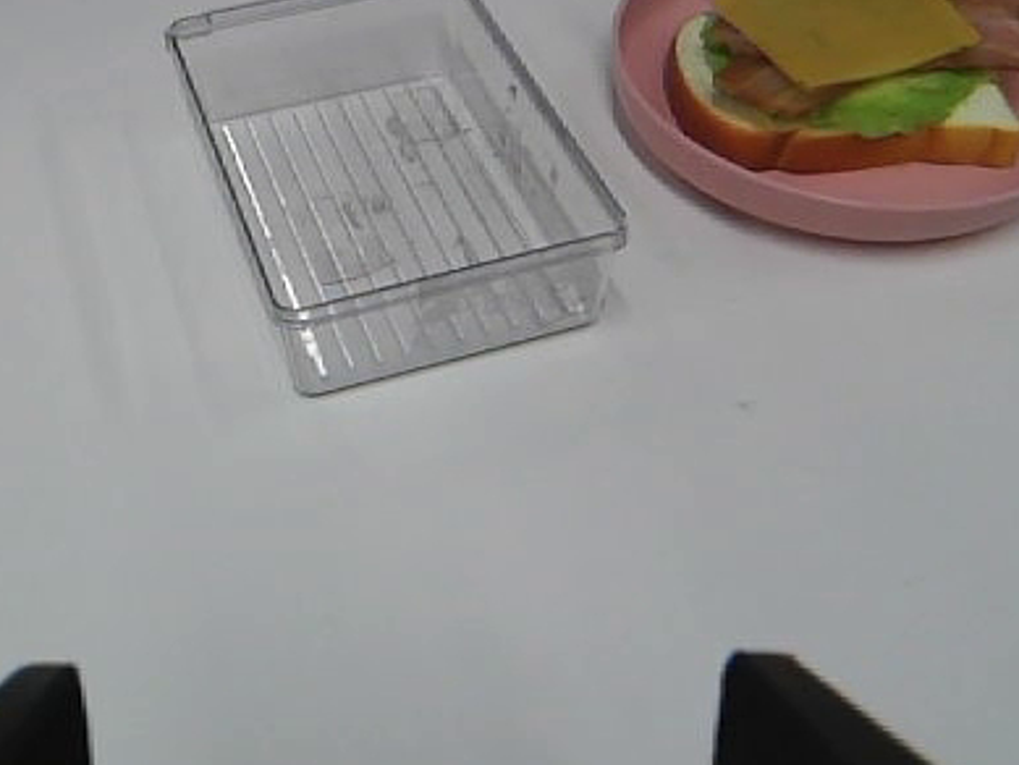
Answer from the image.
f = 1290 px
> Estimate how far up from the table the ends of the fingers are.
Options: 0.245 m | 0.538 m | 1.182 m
0.245 m
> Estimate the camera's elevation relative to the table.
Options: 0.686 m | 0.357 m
0.357 m
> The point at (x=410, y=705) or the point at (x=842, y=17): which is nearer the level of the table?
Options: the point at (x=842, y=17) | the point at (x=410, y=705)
the point at (x=410, y=705)
